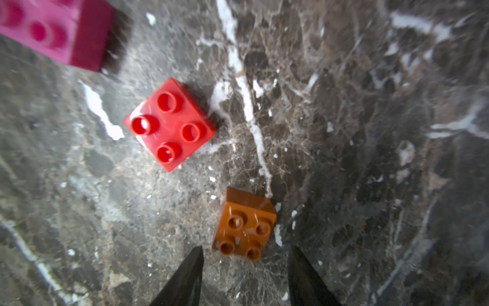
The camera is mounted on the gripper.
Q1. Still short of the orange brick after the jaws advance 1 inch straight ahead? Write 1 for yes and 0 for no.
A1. 0

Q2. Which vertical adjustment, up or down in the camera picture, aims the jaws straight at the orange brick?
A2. up

